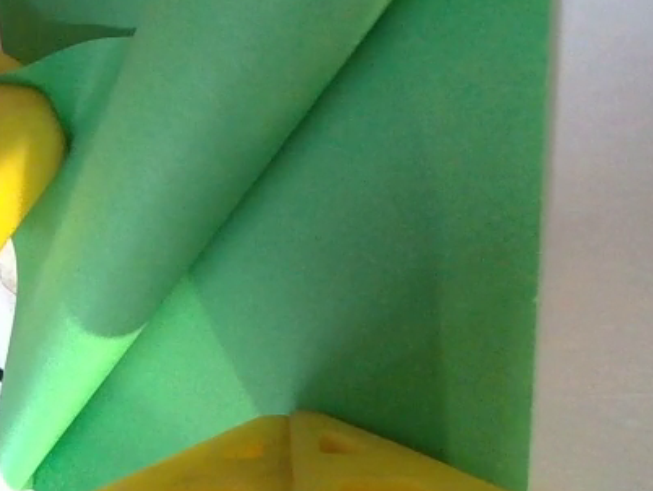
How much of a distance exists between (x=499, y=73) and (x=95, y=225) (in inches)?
2.19

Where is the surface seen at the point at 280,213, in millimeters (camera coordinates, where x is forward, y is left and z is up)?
(85, 6, 4)

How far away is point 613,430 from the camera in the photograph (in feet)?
0.226

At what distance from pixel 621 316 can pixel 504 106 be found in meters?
0.024

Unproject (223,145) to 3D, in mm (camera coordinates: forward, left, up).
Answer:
(75, 12, 12)

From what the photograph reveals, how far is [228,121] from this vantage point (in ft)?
0.238

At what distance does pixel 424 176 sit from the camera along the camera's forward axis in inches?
2.85

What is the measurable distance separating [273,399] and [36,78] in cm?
6.2

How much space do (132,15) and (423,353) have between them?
65 mm

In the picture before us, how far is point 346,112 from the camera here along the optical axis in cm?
7.6

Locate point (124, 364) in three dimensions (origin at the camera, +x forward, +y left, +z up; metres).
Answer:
(0.116, 0.037, -0.022)

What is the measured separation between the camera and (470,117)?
0.068m

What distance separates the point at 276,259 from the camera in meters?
0.088

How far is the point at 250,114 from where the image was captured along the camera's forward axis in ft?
0.237

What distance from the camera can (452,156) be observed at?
70mm

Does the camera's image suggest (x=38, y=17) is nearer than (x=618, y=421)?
No

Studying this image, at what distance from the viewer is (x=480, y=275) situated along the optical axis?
0.072 m

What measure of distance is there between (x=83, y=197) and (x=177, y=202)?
1.7cm

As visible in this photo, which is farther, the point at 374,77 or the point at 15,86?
the point at 15,86

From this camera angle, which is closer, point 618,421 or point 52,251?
point 618,421

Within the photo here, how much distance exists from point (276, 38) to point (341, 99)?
0.041 ft
